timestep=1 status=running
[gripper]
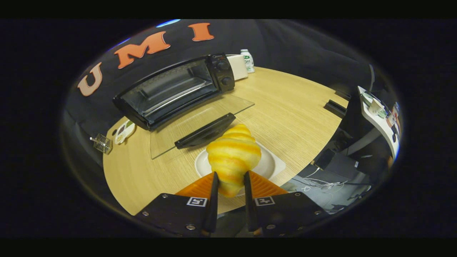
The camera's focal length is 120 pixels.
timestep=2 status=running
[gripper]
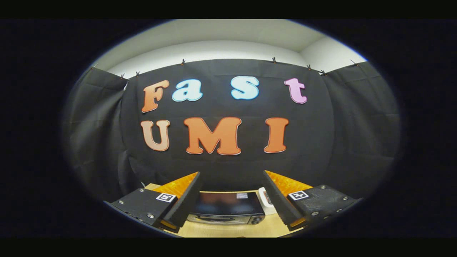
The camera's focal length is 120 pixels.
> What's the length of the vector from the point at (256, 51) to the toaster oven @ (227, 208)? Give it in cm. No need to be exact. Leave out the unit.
171
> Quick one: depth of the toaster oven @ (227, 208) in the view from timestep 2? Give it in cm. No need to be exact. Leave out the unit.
48
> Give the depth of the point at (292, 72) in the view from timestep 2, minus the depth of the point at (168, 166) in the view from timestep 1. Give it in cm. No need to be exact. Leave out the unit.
55
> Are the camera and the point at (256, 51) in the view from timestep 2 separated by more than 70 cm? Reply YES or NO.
YES.
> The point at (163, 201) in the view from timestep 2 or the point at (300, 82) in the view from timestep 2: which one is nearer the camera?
point at (163, 201) in the view from timestep 2
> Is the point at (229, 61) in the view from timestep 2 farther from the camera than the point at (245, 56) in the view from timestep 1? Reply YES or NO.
YES.
